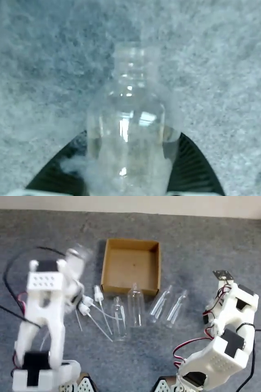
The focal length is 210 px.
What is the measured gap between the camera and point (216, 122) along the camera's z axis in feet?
0.393

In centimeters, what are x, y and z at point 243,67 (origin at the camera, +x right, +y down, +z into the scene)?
(5.7, -1.5, 10.5)

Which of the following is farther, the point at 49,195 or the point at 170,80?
the point at 170,80

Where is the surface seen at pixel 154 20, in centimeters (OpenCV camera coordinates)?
(1.1, -3.6, 9.6)

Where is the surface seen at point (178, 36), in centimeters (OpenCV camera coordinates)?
(2.3, -3.0, 9.9)

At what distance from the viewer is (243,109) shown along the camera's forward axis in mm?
115

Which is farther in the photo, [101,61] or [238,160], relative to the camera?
[238,160]

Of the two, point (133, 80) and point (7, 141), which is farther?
point (7, 141)

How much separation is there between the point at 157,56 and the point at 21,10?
0.068 metres

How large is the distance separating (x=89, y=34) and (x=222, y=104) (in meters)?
0.080

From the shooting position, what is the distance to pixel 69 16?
9.7 cm

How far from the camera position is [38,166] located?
14.1 cm

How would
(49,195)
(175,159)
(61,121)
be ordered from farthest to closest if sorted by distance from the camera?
(61,121) → (175,159) → (49,195)

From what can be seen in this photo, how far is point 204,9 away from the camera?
94 mm

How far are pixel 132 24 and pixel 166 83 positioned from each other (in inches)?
1.34

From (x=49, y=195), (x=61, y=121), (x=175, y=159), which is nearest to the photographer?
(x=49, y=195)

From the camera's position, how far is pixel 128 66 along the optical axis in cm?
10.1

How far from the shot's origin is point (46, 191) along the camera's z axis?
0.257ft

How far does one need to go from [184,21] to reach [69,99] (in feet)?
0.240

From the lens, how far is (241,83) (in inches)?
4.27

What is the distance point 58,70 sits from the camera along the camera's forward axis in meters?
0.109

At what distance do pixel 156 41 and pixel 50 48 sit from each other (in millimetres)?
53

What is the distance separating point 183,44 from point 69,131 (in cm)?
8.3
